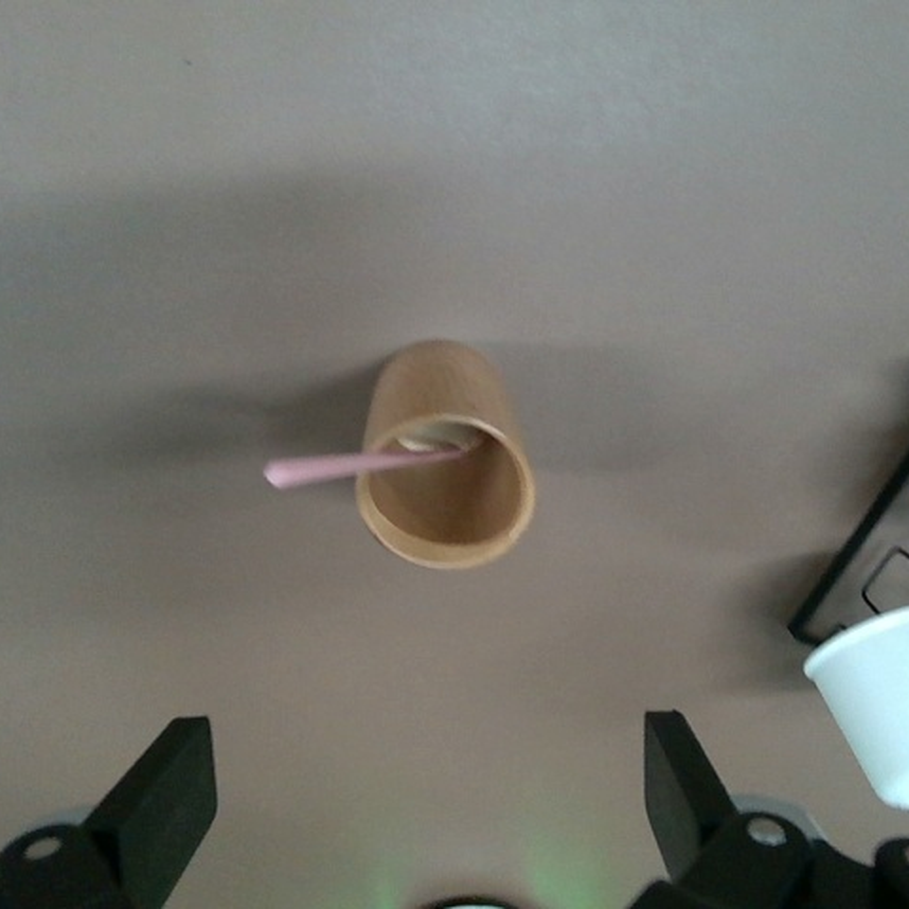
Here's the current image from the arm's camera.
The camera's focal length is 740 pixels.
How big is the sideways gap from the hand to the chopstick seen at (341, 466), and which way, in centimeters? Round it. 4 cm left.
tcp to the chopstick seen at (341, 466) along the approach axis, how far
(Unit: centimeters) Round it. 13 cm.
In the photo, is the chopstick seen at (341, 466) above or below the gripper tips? Above.
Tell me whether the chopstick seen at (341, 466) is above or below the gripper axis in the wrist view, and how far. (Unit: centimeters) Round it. 4 cm up.
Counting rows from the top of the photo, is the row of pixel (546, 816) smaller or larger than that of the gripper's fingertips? Larger.
